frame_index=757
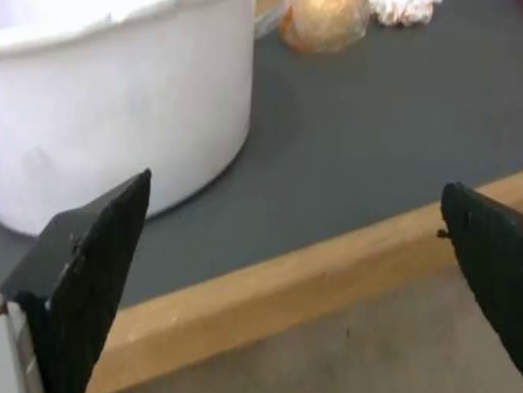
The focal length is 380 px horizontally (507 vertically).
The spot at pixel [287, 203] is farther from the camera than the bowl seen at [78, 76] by 5.7 centimeters.
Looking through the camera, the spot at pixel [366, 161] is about 24.3 centimeters away.
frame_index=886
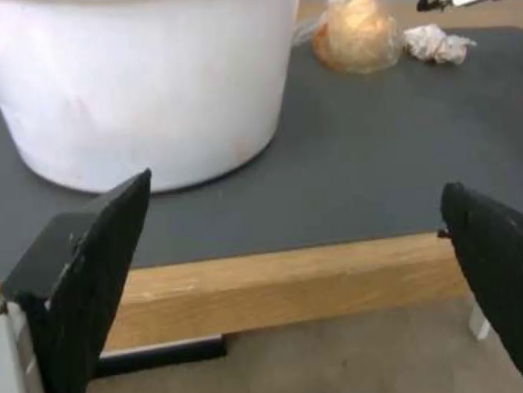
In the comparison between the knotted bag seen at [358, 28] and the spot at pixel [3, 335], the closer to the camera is the spot at pixel [3, 335].
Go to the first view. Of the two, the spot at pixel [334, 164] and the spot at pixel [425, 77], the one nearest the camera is the spot at pixel [334, 164].
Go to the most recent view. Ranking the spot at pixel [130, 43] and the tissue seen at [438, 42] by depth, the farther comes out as the tissue seen at [438, 42].
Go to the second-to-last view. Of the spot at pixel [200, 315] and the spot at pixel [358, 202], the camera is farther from the spot at pixel [358, 202].
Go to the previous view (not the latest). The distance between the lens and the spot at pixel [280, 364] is 109.6 centimeters.
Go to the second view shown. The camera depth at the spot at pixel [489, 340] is 120.9 centimeters.
